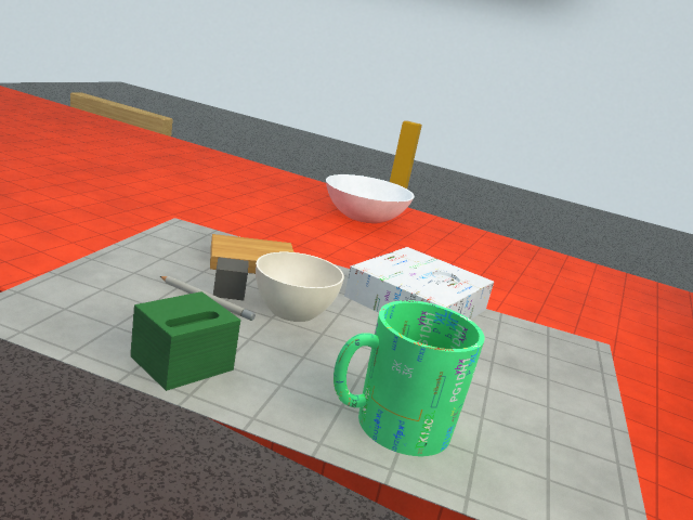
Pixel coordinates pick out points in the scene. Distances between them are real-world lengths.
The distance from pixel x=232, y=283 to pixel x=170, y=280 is 6.8 centimeters.
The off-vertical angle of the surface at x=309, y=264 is 9°.
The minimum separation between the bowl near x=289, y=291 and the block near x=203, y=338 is 8.1 centimeters.
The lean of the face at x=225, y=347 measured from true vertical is 0°.
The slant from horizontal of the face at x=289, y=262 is 80°.
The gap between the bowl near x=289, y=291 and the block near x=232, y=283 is 0.9 centimeters.
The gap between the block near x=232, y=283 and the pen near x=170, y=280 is 0.7 centimeters.
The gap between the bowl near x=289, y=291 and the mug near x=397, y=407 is 11.8 centimeters.
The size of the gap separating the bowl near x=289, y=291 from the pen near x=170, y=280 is 1.7 centimeters.
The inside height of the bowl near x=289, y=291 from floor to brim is 4.7 centimeters.
